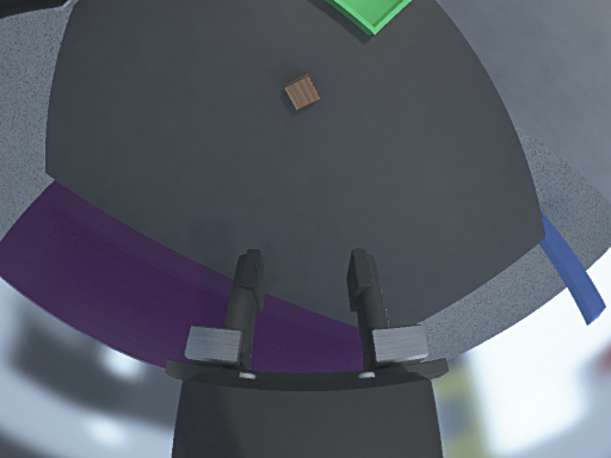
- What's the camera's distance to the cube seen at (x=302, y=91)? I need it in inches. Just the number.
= 11.1
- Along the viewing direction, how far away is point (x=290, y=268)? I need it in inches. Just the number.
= 22.3
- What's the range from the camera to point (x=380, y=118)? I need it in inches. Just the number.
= 13.3
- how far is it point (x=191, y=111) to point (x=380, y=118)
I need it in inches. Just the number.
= 11.2
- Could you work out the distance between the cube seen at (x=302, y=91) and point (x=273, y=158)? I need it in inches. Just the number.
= 4.9
